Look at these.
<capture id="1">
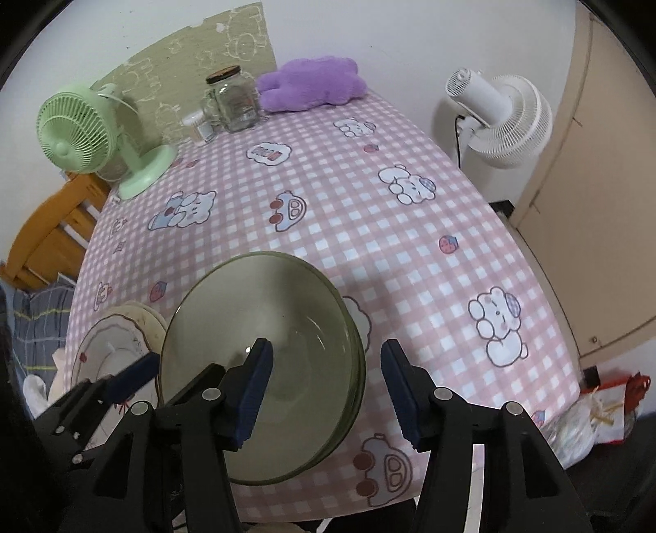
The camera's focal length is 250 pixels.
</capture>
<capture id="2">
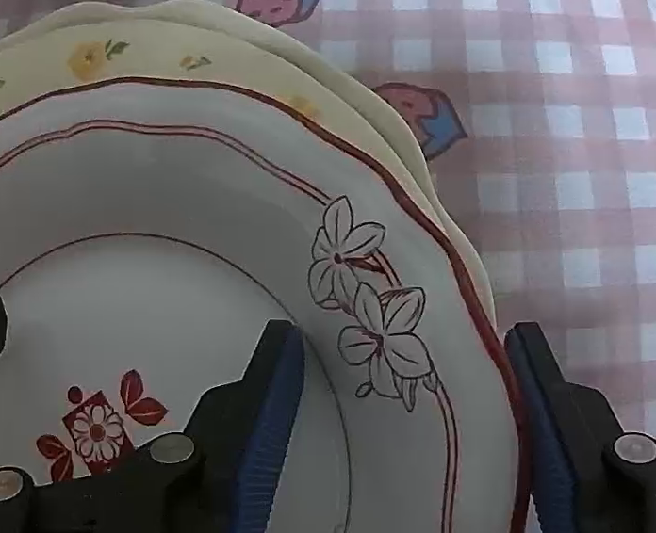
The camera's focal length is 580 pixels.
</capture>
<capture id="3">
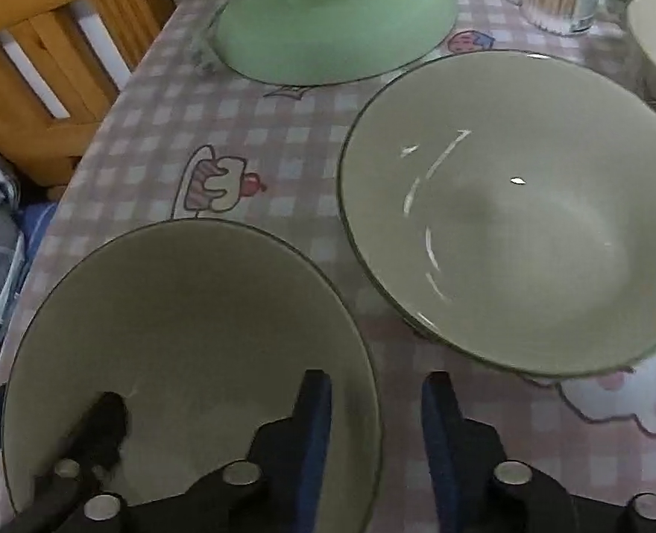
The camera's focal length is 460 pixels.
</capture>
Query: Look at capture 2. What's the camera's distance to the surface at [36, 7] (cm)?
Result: 19.9
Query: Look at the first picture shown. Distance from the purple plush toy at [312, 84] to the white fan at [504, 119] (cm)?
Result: 45.5
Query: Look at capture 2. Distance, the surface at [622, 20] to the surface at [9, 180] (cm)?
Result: 20.6
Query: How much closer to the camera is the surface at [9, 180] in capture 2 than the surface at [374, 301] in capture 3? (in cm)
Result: 5.2
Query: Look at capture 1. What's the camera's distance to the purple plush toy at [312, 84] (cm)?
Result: 39.2
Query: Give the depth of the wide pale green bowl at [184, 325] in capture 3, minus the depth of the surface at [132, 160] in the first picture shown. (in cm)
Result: -23.6
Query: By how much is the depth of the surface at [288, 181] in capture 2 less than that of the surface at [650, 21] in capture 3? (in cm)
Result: 4.7
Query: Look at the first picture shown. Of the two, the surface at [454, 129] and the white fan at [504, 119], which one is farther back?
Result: surface at [454, 129]
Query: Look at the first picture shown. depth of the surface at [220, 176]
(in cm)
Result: 36.2
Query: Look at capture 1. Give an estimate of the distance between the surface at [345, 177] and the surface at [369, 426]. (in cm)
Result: 29.2
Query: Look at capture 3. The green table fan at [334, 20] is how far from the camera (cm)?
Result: 26.2
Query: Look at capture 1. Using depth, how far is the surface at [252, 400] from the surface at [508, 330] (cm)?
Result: 23.3
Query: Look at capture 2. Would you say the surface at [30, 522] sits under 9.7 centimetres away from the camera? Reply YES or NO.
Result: YES
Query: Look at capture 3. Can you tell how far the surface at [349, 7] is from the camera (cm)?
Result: 26.4
